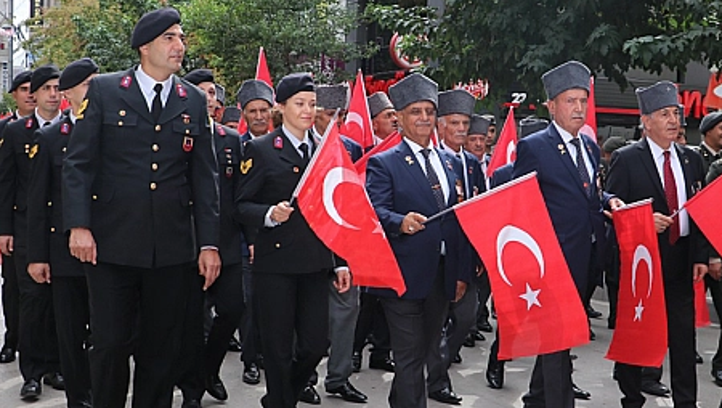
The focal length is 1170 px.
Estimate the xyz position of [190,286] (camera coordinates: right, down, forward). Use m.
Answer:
(-0.83, 0.40, 5.74)

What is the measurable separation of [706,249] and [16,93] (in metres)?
4.76

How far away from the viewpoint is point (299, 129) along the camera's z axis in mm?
6401

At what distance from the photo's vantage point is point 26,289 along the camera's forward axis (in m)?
7.63

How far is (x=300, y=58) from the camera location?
27560 mm

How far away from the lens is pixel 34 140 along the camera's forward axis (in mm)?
7246

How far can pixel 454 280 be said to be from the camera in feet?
21.2

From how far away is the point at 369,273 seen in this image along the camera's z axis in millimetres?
6077

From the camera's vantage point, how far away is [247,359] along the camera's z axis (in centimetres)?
842

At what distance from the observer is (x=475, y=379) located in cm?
869

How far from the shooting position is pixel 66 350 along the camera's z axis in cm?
673

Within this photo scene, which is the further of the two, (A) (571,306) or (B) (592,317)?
(B) (592,317)

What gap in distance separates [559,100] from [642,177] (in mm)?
783

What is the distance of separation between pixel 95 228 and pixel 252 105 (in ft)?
12.1

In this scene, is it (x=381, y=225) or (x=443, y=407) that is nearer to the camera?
(x=381, y=225)

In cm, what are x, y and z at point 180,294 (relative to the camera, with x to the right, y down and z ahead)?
(-85, 43, 559)

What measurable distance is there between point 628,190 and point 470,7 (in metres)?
8.71

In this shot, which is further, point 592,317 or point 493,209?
point 592,317

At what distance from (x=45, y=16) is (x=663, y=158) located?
41.4 m

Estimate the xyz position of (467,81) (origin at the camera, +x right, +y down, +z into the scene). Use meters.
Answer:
(1.46, -1.68, 16.01)

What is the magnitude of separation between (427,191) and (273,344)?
1.21 meters

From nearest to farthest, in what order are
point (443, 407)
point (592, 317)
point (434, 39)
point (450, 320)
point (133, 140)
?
point (133, 140) < point (443, 407) < point (450, 320) < point (592, 317) < point (434, 39)

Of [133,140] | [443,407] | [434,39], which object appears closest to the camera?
[133,140]
